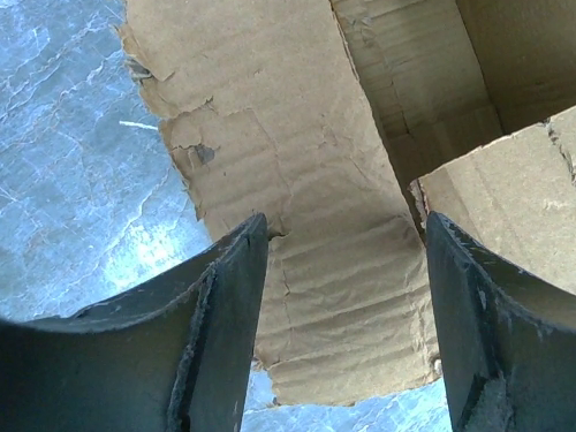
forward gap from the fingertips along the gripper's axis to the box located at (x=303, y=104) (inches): 1.1
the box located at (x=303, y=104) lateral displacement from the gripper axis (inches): left 0.5
